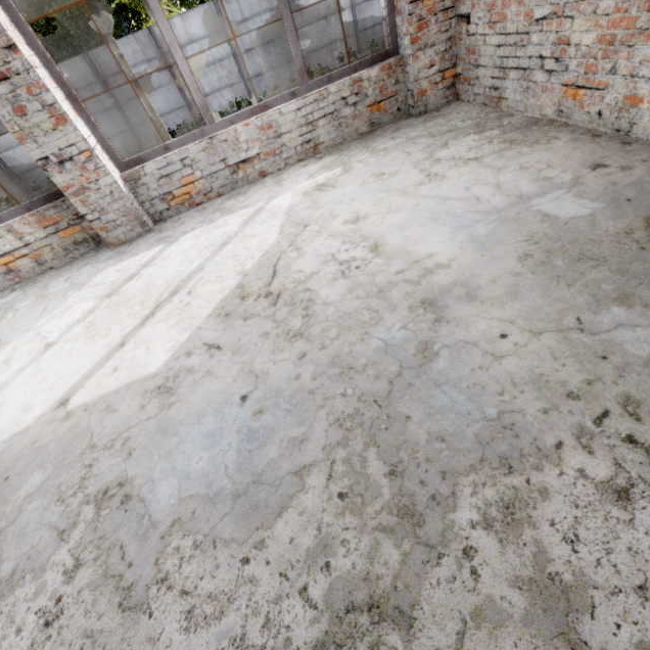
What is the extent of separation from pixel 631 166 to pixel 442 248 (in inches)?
61.7

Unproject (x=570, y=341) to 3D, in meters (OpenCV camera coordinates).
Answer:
(1.24, 0.08, 1.65)

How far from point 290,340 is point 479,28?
421cm

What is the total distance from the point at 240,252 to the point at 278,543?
2.59 metres

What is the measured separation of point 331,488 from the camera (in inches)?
58.9

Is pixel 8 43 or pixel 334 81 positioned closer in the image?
pixel 8 43

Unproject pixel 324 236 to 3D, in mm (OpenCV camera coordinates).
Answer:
(-6, -821, 3037)

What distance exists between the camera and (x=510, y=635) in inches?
40.9

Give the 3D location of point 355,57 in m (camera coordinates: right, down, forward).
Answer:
(1.41, -12.61, 15.43)

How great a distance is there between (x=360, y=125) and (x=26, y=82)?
369 centimetres

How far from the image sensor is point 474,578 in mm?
1152

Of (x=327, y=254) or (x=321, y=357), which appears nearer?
(x=321, y=357)

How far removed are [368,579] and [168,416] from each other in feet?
4.86

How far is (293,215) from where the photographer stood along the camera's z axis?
353 cm

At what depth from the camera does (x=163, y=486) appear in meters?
1.74

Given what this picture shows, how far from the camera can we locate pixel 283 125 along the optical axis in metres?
4.26

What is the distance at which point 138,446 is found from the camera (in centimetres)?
198

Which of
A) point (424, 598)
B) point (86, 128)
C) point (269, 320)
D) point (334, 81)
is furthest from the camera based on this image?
point (334, 81)

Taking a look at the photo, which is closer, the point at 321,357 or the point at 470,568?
the point at 470,568

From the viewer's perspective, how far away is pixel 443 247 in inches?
96.1

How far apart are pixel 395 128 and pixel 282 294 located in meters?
3.33

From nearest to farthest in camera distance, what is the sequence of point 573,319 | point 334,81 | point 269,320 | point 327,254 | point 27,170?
point 573,319 < point 269,320 < point 327,254 < point 334,81 < point 27,170

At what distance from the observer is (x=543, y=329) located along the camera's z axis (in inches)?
68.6
